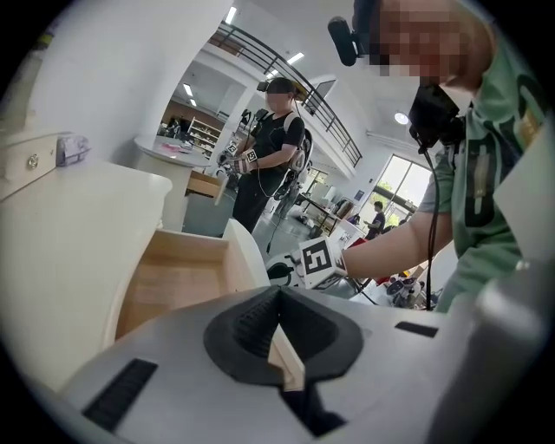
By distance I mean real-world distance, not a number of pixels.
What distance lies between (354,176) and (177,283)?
6.768 metres

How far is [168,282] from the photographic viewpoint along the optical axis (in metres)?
0.224

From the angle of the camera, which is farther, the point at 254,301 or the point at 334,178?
the point at 334,178

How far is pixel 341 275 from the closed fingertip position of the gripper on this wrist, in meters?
0.160

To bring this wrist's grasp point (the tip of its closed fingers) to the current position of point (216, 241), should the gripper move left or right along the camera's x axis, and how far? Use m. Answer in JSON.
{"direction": "left", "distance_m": 0.155}

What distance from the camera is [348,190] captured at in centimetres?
549.2

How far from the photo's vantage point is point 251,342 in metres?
0.068

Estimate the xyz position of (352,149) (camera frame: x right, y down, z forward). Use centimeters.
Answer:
(324.8, -317.8, 475.0)

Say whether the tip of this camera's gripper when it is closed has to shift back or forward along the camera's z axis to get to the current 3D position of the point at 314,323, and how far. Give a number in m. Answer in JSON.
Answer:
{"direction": "back", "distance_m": 0.046}

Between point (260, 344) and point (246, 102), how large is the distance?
12.574ft

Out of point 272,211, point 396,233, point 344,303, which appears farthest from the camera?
point 272,211

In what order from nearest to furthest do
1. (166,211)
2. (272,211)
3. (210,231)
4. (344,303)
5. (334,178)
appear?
(344,303)
(166,211)
(210,231)
(272,211)
(334,178)

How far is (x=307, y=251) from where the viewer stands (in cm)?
24.5

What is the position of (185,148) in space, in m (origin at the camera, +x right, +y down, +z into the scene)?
(-0.747, -0.609, 0.854)

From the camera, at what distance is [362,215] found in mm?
5191

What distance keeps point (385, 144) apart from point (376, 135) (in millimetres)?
633

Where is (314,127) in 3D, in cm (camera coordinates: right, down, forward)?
(115.3, -297.5, 343.2)

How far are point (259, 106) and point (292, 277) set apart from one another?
439.5 centimetres

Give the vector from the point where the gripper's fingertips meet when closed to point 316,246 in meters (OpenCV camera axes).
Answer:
(0.066, -0.010, 0.124)

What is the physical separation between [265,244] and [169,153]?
5.517ft

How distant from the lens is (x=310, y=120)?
3.267 m

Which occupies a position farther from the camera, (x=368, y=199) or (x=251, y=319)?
(x=368, y=199)

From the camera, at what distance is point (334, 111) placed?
3.474 m

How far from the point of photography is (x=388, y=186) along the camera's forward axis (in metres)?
4.560

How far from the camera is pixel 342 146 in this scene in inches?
175.44

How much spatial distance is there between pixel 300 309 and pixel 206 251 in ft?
0.948

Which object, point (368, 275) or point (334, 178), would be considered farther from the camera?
point (334, 178)
